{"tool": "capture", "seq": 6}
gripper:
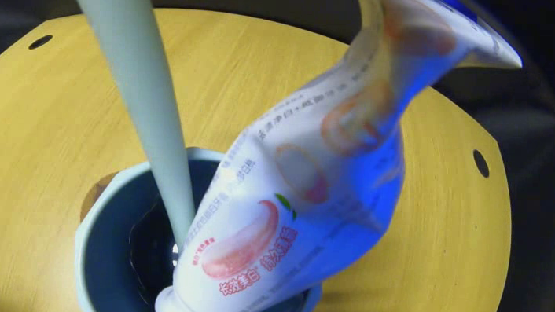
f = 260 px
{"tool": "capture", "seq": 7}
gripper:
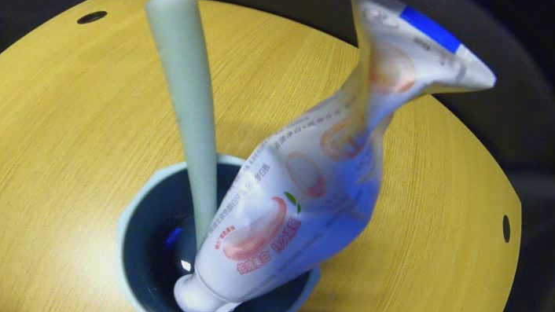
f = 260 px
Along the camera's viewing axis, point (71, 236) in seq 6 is 14cm out.
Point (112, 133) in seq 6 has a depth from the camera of 19cm.
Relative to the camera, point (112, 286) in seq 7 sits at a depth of 11cm.
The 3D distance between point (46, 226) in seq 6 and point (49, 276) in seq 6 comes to 5cm.
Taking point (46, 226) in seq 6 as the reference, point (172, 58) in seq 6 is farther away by 14cm.
